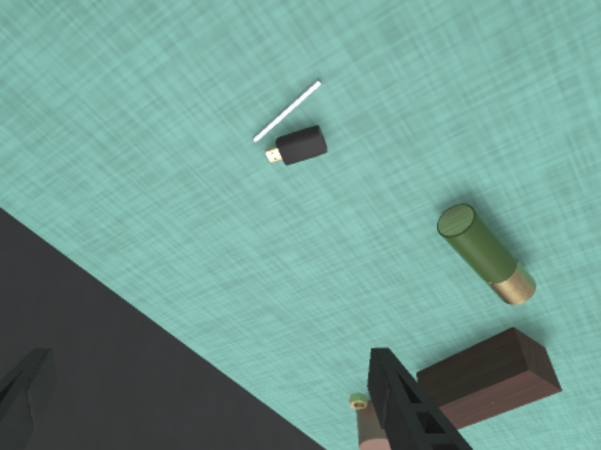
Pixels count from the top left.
nearer of the block at (490, 379) and the nut at (359, 401) = block
the plug at (298, 146) to the cylinder at (371, 432) straight line (centimetres) = 26
depth to the battery at (485, 253) (centimetres) = 28
the plug at (298, 146) or the cylinder at (371, 432) in front = plug
estimated 3D distance, the block at (490, 379) to the battery at (485, 253) (centimetres) = 11
camera range to the spot at pixel (502, 147) (centimetres) = 26
measured depth of the spot at pixel (312, 369) (centimetres) = 40
depth to the spot at pixel (539, 252) (centimetres) = 31
